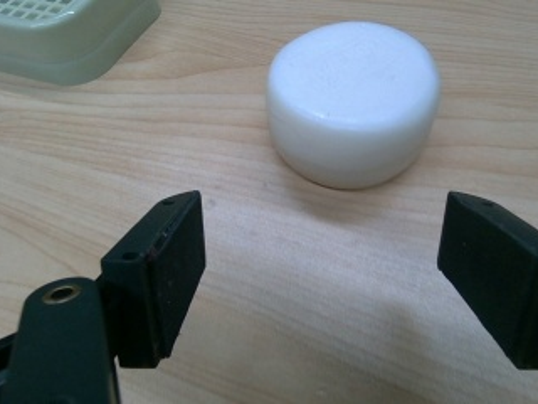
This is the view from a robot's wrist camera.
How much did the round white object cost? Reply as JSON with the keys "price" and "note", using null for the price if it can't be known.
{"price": null, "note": "The photo doesn't show what it cost, so I can't tell."}

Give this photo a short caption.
Open gripper near a round white object

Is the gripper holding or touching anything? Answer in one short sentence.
No, the gripper's jaws are open and empty.

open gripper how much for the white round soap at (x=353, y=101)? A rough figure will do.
59mm

